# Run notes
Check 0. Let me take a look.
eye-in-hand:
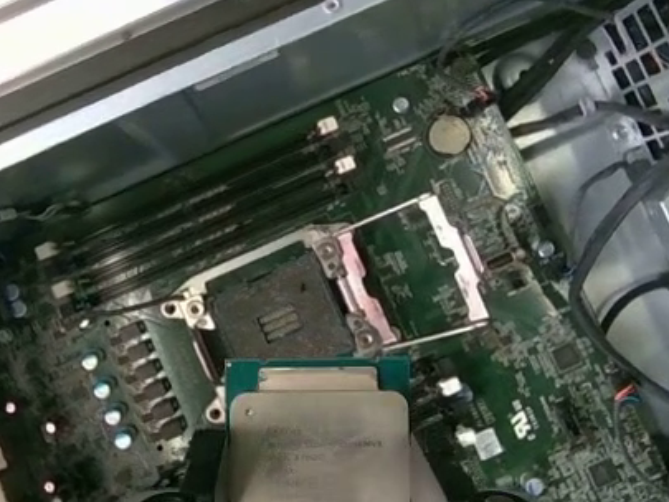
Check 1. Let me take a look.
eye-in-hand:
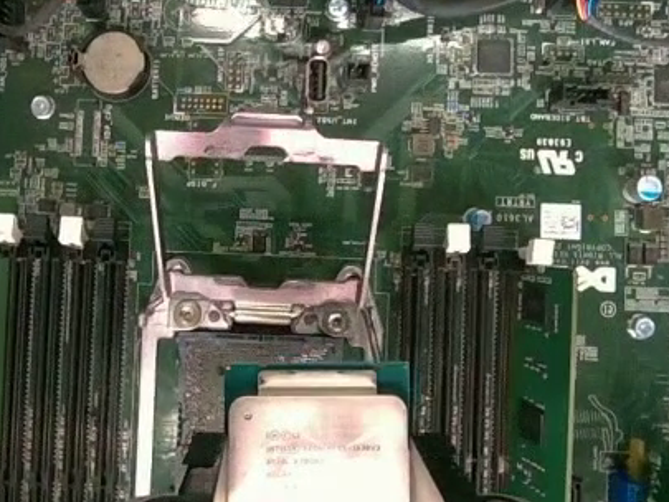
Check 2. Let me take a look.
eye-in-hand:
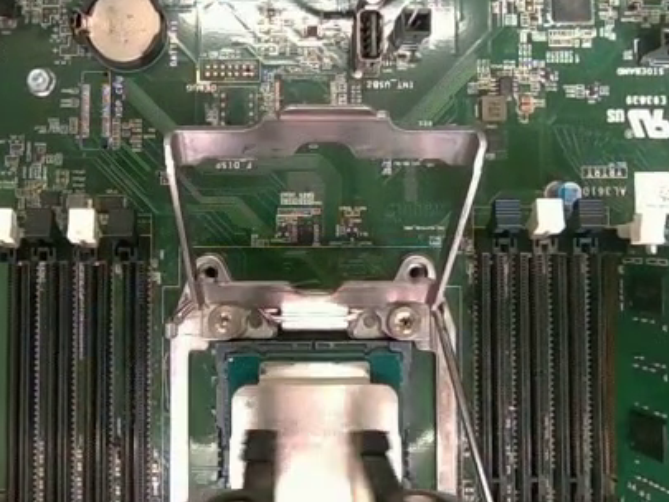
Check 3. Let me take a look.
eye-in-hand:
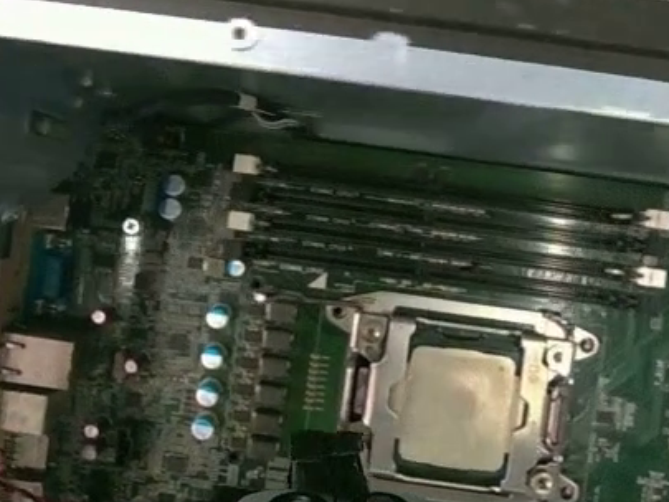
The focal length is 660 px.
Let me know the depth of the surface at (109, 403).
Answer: 247 millimetres.
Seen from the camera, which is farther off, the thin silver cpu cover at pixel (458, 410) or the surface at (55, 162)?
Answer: The thin silver cpu cover at pixel (458, 410).
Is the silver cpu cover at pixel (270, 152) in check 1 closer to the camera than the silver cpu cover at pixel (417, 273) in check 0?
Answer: Yes.
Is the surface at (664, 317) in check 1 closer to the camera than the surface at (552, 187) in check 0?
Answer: Yes.
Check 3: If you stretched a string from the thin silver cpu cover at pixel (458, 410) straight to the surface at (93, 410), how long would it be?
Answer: 136 millimetres.
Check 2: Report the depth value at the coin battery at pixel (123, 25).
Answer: 166 millimetres.
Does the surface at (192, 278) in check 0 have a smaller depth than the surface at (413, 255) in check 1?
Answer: No.
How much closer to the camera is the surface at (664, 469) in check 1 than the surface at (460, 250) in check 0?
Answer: 87 millimetres.
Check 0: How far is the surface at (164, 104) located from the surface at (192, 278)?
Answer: 122 millimetres.
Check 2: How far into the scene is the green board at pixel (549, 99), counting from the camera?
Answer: 182 millimetres.
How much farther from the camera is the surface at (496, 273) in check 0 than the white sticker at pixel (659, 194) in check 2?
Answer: 147 millimetres.
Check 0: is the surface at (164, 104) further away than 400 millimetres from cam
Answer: No.
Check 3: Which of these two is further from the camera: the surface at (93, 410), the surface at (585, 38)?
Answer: The surface at (93, 410).
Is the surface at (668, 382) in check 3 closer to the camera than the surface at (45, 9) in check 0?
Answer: Yes.
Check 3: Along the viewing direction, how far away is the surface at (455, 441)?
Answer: 248 millimetres.
